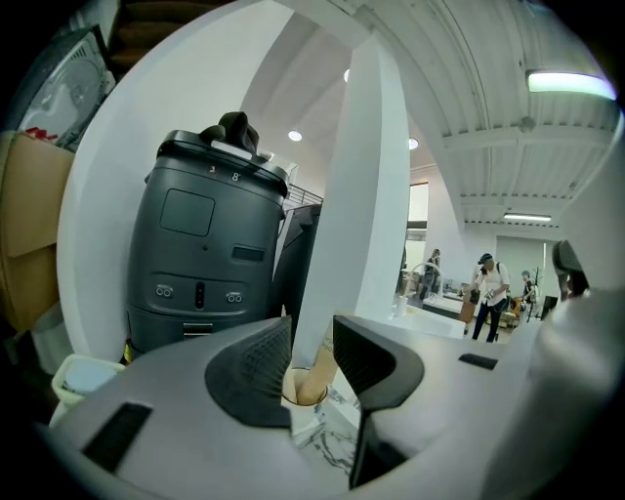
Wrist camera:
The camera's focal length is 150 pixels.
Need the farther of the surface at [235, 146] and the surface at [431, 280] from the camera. surface at [431, 280]
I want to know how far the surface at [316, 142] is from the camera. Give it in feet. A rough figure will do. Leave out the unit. 17
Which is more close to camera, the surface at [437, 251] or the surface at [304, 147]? surface at [437, 251]
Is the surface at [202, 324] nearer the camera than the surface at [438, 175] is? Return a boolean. True
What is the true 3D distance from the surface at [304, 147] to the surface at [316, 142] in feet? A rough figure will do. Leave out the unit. 2
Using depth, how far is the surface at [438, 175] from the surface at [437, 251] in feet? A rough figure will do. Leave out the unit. 10
